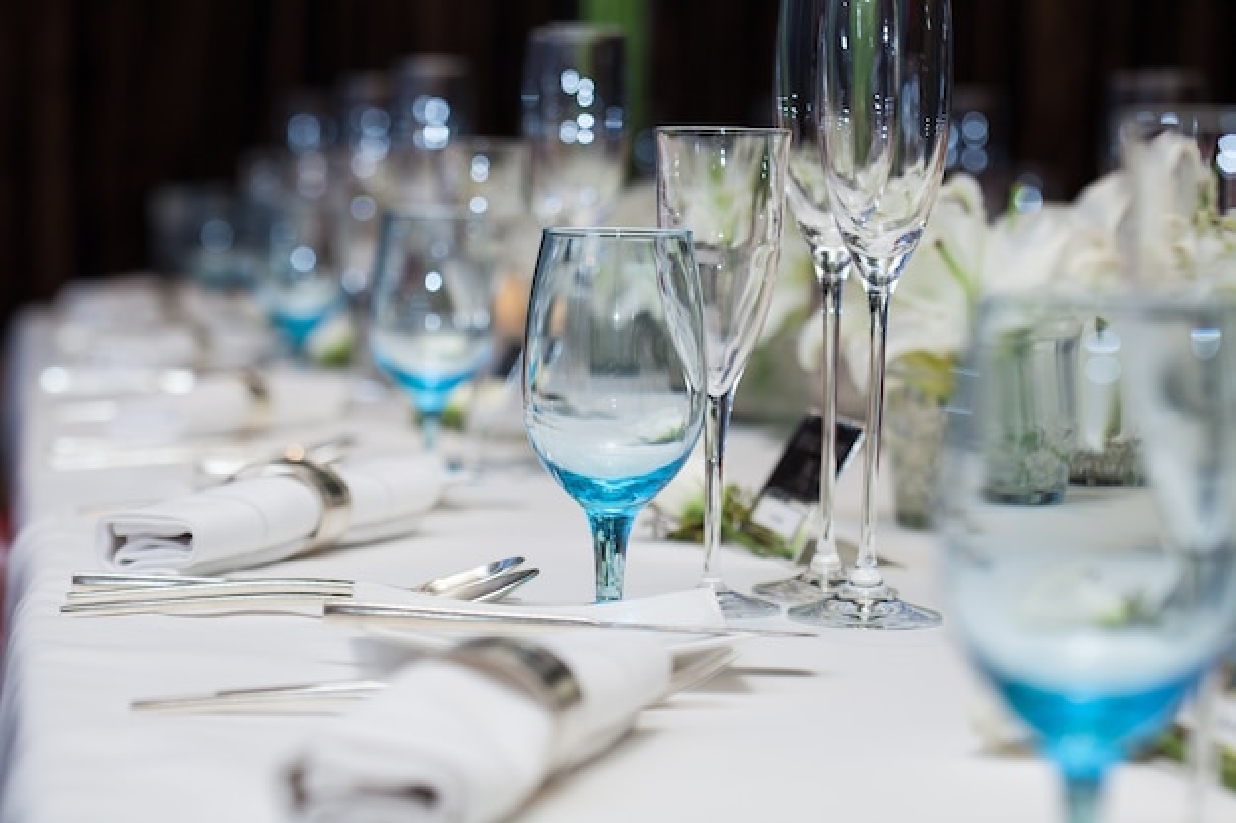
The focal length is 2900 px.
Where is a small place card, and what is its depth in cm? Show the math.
Pixel: (796, 486)
Opposite edges: (765, 545), (838, 421)
Size in pixels = √((838 − 765)² + (545 − 421)²) = 144 px
Physical size ≈ 7.2 cm
Distance = focal length × physical size ÷ size in pixels = 2900 × 7.2 ÷ 144 = 145.0 cm
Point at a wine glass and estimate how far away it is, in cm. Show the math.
Pixel: (727, 277)
Opposite edges: (723, 127), (731, 616)
Size in pixels = √((731 − 723)² + (616 − 127)²) = 489 px
Physical size ≈ 21.4 cm
Distance = focal length × physical size ÷ size in pixels = 2900 × 21.4 ÷ 489 = 126.9 cm
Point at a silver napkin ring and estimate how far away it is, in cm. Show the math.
Pixel: (524, 670)
Opposite edges: (461, 644), (583, 697)
Size in pixels = √((583 − 461)² + (697 − 644)²) = 133 px
Physical size ≈ 4.7 cm
Distance = focal length × physical size ÷ size in pixels = 2900 × 4.7 ÷ 133 = 102.5 cm
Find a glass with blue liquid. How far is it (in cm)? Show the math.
Pixel: (615, 372)
Opposite edges: (603, 600), (618, 229)
Size in pixels = √((618 − 603)² + (600 − 229)²) = 371 px
Physical size ≈ 15.4 cm
Distance = focal length × physical size ÷ size in pixels = 2900 × 15.4 ÷ 371 = 120.4 cm
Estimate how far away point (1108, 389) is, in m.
0.90
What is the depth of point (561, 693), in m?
1.03
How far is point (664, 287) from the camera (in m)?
1.20
